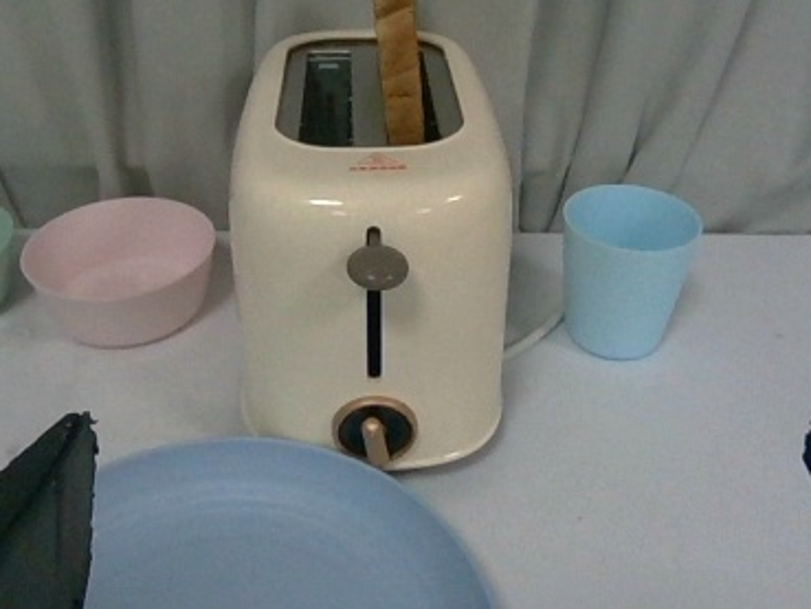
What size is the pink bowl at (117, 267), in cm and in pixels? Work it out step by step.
True span ≈ 11.4 cm
Edge pixels: (25, 272), (209, 272)
Apparent span = 209 − 25 = 184 px
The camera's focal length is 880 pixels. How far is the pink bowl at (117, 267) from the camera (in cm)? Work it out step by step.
Depth = focal length × true span ÷ apparent span = 880 × 11.4 ÷ 184 = 54.5 cm
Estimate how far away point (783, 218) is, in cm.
61.8
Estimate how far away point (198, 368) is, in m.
0.51
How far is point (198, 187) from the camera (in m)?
0.60
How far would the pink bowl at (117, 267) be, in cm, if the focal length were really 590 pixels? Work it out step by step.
Depth = focal length × true span ÷ apparent span = 590 × 11.4 ÷ 184 = 36.6 cm
